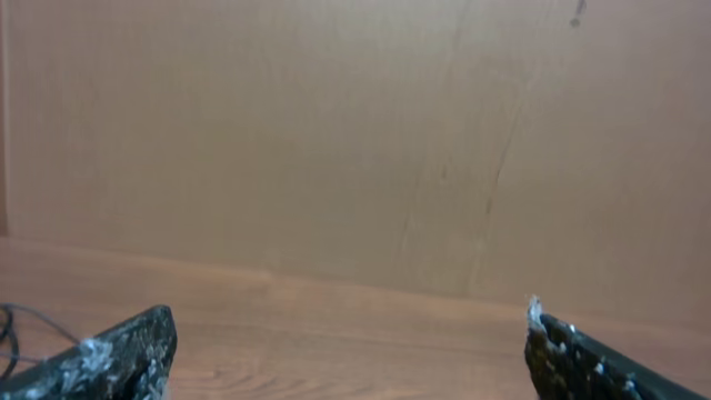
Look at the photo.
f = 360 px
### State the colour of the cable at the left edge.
The cable is dark, close to black.

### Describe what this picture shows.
Two dark gripper fingers with worn, whitish patches reach in from the lower corners over a brown wood-look surface, with a plain tan panel behind it and a dark cable at the left.

### Camera-wise, the point at column 257, row 179 or the point at column 673, row 315, which is closer?
the point at column 257, row 179

### Judging from the image, how far is the point at column 678, row 87 from the brown cardboard wall located at column 332, row 132?
approximately 24.1 inches

### Find the difference in distance from the camera, the brown cardboard wall located at column 332, row 132 versus the point at column 413, row 365.
approximately 4.8 inches

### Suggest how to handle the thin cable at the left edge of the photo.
Move it gently without snagging it.

